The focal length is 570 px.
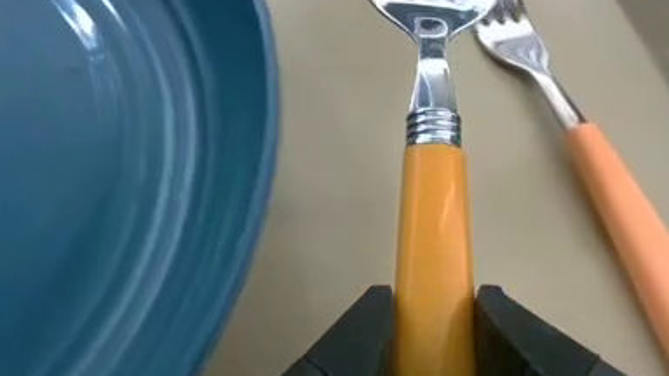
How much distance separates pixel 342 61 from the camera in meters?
0.183

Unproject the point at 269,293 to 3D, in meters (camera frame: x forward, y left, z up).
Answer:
(0.140, 0.016, -0.026)

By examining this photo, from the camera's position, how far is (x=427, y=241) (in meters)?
0.102

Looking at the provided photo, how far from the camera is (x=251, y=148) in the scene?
0.126m

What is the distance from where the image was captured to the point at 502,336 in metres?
0.079

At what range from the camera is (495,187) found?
0.168 meters

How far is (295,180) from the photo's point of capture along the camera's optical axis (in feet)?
0.516

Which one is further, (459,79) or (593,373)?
(459,79)

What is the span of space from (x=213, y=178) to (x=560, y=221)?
10.2 centimetres

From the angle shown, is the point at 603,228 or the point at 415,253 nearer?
the point at 415,253

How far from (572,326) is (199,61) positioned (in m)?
0.122

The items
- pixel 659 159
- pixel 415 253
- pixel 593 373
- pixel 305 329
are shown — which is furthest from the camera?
pixel 659 159

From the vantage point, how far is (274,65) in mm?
129

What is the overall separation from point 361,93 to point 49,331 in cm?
10.7

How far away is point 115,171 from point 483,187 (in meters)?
0.101

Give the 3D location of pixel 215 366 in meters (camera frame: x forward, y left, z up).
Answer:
(0.129, 0.027, -0.041)

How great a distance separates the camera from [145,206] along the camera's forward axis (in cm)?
13.7

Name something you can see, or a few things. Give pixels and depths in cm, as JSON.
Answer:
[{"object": "spoon", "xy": [432, 155], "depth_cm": 11.3}, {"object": "fork", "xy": [638, 249], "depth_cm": 15.3}]
